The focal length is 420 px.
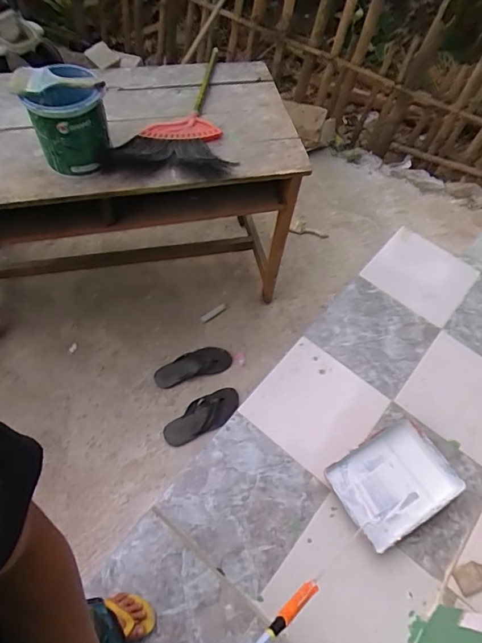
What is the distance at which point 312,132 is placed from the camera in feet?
7.142

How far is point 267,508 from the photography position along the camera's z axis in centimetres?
131.3

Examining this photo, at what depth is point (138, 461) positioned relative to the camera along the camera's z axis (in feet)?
4.609

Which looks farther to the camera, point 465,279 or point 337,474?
point 465,279

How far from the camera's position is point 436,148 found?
2.380 metres

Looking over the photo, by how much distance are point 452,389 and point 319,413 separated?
50.5 cm

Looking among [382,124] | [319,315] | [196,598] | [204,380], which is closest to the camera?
[196,598]

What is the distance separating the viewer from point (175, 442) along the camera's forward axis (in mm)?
1441

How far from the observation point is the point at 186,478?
1351 millimetres

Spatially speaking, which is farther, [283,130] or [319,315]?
[319,315]

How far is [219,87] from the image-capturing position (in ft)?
4.266

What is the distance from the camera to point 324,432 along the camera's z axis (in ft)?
4.681

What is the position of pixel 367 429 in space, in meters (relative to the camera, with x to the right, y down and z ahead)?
(0.423, 0.360, 1.415)

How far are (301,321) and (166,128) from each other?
35.42 inches

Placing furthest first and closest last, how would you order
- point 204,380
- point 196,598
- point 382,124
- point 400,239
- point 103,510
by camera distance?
point 382,124 > point 400,239 > point 204,380 > point 103,510 > point 196,598

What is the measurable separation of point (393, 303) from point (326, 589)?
105.5cm

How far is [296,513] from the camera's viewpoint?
4.293 ft

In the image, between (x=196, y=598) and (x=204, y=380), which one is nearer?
(x=196, y=598)

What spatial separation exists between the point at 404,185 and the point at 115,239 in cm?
144.4

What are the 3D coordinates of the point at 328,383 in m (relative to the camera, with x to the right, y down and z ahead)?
(0.316, 0.223, 1.532)

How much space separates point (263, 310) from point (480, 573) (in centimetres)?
112.0

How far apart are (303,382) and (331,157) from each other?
130.0cm

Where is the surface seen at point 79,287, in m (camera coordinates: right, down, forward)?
(-0.639, -0.136, 1.676)
